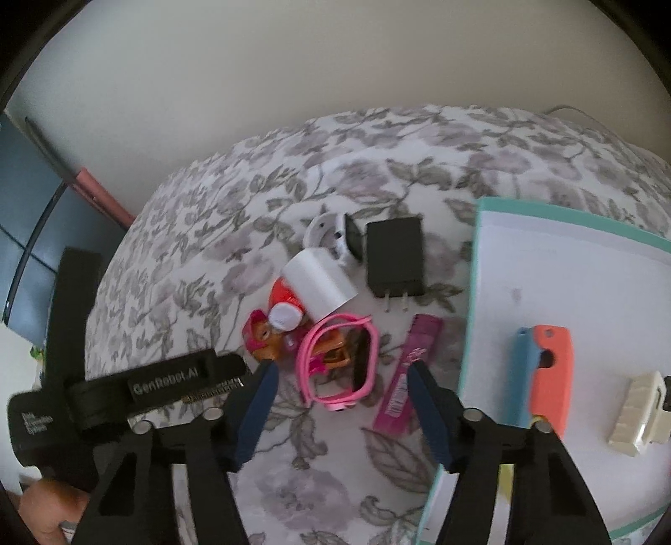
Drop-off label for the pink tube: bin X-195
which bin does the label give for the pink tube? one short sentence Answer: The label gives bin X-195.
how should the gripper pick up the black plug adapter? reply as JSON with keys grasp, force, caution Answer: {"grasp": "close the fingers on opposite sides of the black body", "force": "moderate", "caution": "keep clear of the metal prongs so they don't bend"}
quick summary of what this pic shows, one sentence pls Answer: A black gripper reaches over a floral-patterned cloth with a small pile of items on it, including a pink band, a white cylinder, a black plug adapter and a pink tube, next to a white tray with a teal rim holding a few more objects.
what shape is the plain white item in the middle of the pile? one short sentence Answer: It's a cylinder.
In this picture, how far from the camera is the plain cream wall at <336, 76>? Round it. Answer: It's roughly 13 in from the lens.
